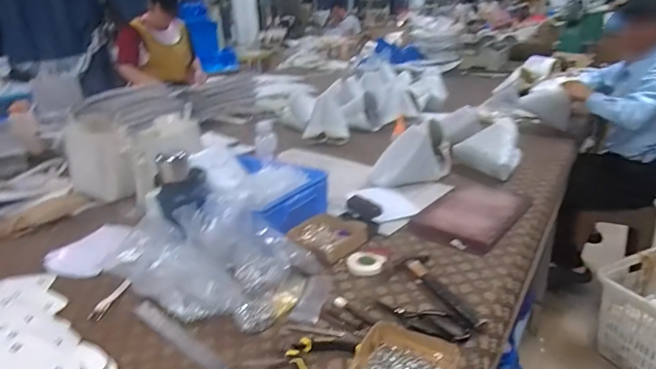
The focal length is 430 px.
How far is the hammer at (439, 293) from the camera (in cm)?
82.5
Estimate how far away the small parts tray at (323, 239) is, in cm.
101.3
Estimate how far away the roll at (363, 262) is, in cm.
92.6
